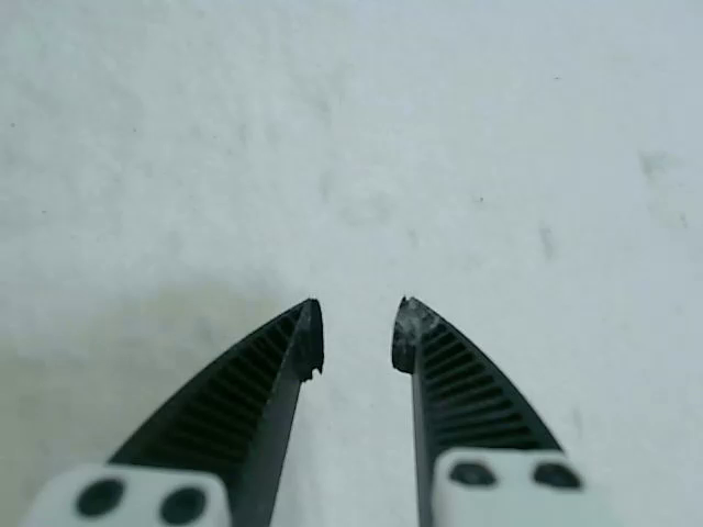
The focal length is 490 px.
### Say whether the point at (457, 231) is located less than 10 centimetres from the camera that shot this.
No.

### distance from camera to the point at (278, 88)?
19.0 centimetres.

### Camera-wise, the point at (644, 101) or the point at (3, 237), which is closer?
The point at (3, 237).

